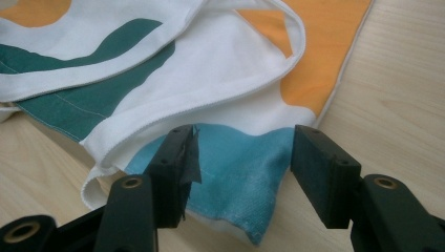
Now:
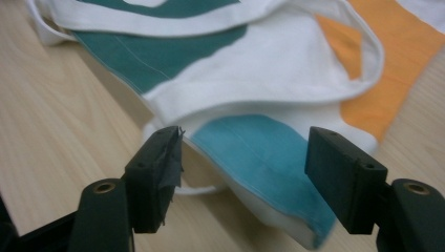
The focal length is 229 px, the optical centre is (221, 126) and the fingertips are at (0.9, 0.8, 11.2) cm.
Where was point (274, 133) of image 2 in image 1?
[211, 137]
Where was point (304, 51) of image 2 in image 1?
[230, 48]
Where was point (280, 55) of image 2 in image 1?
[208, 59]
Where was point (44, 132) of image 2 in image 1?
[4, 203]
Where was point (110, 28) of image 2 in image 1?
[48, 89]
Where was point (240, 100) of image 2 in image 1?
[161, 117]
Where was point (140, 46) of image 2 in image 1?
[79, 96]
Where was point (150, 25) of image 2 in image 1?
[87, 73]
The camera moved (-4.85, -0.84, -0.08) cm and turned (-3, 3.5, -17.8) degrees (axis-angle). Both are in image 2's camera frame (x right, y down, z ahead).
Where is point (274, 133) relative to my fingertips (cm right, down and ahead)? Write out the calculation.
In image 1: (211, 137)
Lens distortion: small
Without the rotation = (211, 137) rotated by (3, -3.5, 17.8) degrees = (196, 119)
Parallax in x = 196 - 274 = -78 px
Pixels from centre = 196 - 221 = -25 px
Depth = (focal length * move right - pixels from centre * move ahead) / parallax = (229 * (-4.85) - (-25) * (-0.08)) / (-78) = (-1110.65 - 2) / (-78) = -1112.65 / (-78) = 14.3 cm
Right of the camera = (x - centre x) * depth / focal length = (274 - 221) * 14.3 / 229 = 3.3 cm
Down from the camera = (y - centre y) * depth / focal length = (133 - 126) * 14.3 / 229 = 0.4 cm
From the fingertips = (right, down, depth) - fingertips = (3.3, 0.4, 14.3) - (0.9, 0.8, 11.2) = (2.4, -0.4, 3.1) cm
Is that point where the fingertips would close? no
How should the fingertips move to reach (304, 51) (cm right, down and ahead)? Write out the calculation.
In image 1: (230, 48)
Lens distortion: small
Without the rotation = (230, 48) rotated by (3, -3.5, 17.8) degrees = (242, 39)
Parallax in x = 242 - 304 = -62 px
Pixels from centre = 242 - 221 = 21 px
Depth = (focal length * move right - pixels from centre * move ahead) / parallax = (229 * (-4.85) - 21 * (-0.08)) / (-62) = (-1110.65 - (-1.68)) / (-62) = -1108.97 / (-62) = 17.9 cm
Right of the camera = (x - centre x) * depth / focal length = (304 - 221) * 17.9 / 229 = 6.5 cm
Down from the camera = (y - centre y) * depth / focal length = (51 - 126) * 17.9 / 229 = -5.9 cm
From the fingertips = (right, down, depth) - fingertips = (6.5, -5.9, 17.9) - (0.9, 0.8, 11.2) = (5.6, -6.7, 6.7) cm
Is that point where the fingertips would close? no
